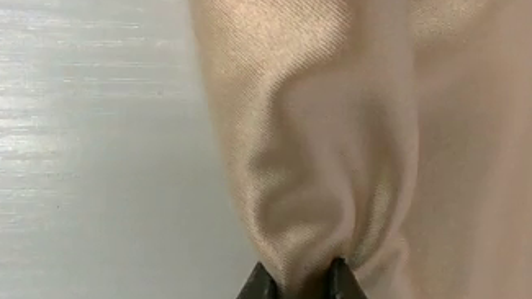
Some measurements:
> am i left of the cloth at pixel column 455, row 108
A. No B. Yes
B
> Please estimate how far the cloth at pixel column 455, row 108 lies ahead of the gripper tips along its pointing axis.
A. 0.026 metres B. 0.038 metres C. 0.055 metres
B
